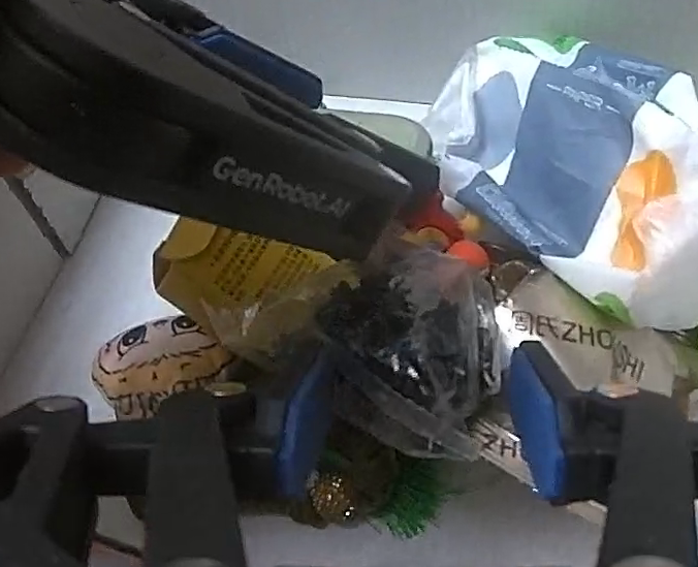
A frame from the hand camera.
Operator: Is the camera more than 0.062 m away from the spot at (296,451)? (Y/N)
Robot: Y
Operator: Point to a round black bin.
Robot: not in the image
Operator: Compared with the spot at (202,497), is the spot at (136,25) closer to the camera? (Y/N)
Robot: N
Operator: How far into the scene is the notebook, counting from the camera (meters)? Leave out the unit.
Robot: no notebook visible
